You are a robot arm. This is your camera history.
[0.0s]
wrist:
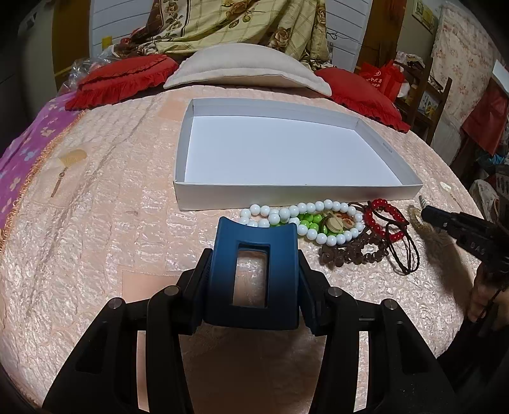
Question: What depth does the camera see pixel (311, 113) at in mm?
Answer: I'd estimate 329 mm.

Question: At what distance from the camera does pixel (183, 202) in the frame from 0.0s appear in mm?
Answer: The depth is 164 mm.

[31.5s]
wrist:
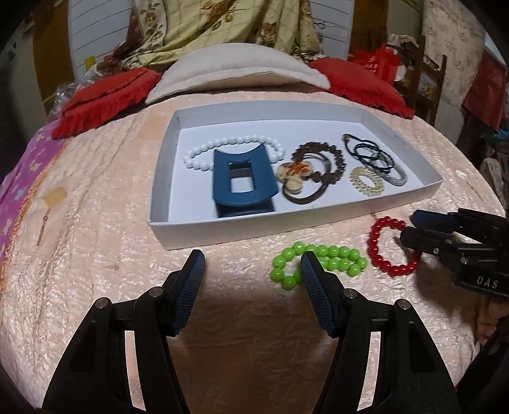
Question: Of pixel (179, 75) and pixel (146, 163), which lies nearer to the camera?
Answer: Pixel (146, 163), it seems.

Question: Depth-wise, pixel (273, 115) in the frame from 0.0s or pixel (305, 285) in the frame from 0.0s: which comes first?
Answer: Should be pixel (305, 285) in the frame from 0.0s.

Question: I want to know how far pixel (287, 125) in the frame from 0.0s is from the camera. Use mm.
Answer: It's about 307 mm away.

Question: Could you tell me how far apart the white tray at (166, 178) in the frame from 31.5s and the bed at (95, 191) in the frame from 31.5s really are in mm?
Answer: Straight line: 99 mm.

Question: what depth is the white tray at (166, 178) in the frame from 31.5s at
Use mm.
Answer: Somewhere near 173 mm.

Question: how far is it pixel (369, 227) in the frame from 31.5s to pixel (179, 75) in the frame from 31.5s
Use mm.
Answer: About 454 mm, straight-line.

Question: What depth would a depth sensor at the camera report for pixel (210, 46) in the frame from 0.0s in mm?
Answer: 423 mm from the camera.

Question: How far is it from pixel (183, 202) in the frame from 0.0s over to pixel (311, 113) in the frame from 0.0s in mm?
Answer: roughly 296 mm

